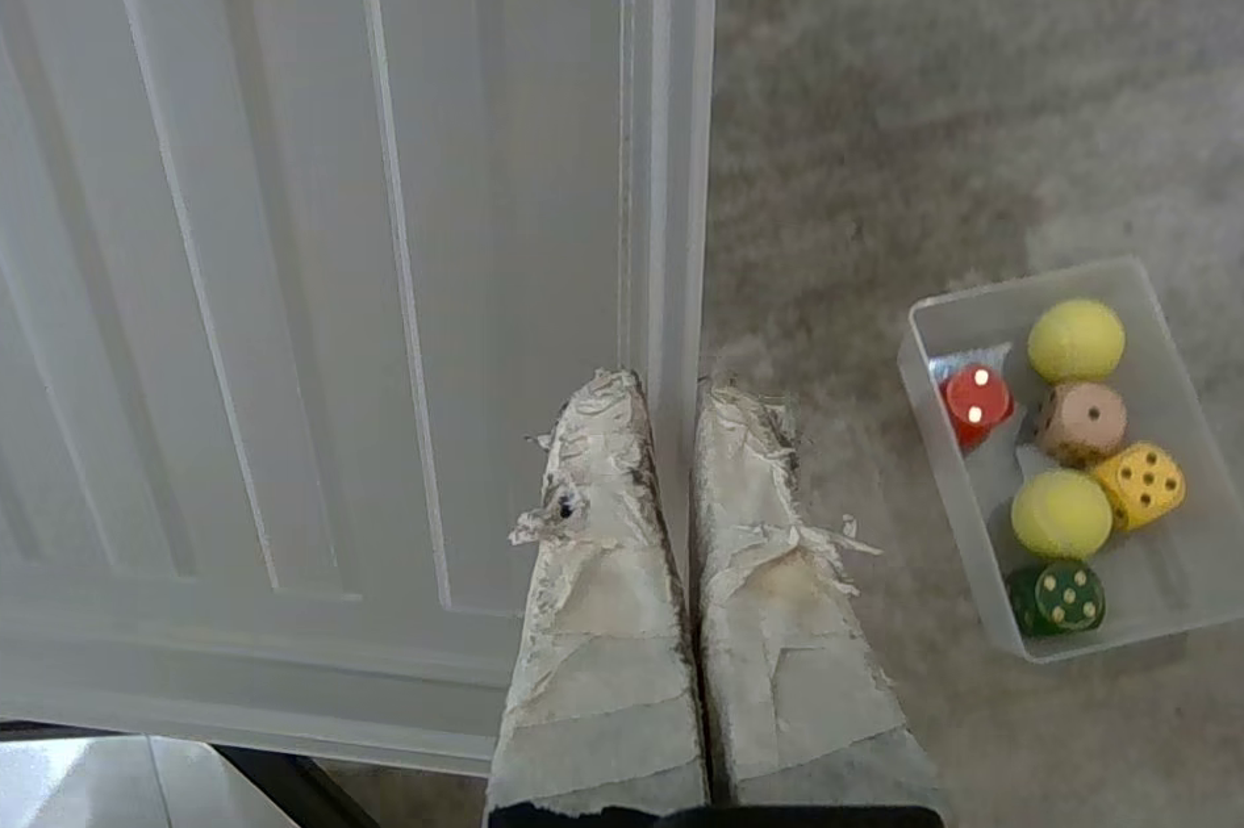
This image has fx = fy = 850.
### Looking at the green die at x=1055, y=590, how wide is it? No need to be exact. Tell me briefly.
Around 6 cm across.

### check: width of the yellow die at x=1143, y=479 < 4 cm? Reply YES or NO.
NO

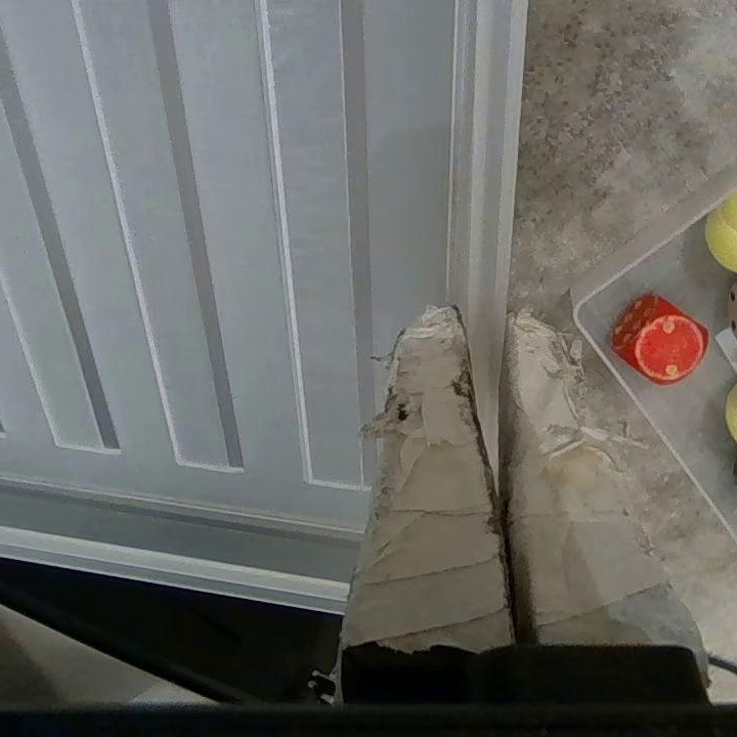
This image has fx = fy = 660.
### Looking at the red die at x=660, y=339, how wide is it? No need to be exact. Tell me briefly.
Around 6 cm across.

